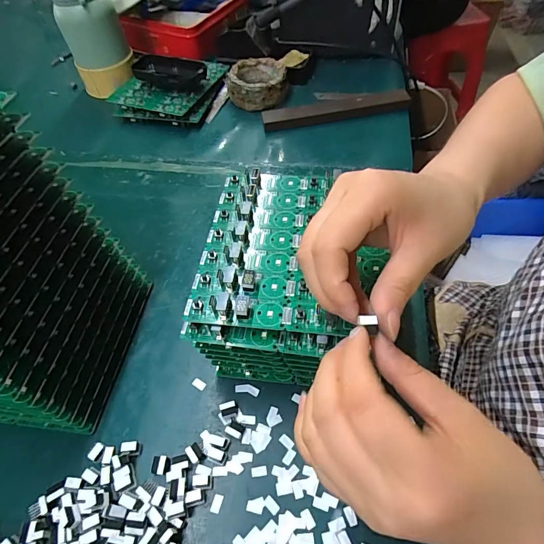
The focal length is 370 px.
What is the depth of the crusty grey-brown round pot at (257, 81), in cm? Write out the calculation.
Endpoints: (225, 84), (289, 84)
Physical size ≈ 9.9 cm
Apparent size = 289 − 225 = 64 px
Distance = focal length × physical size ÷ apparent size = 370 × 9.9 ÷ 64 = 57.2 cm
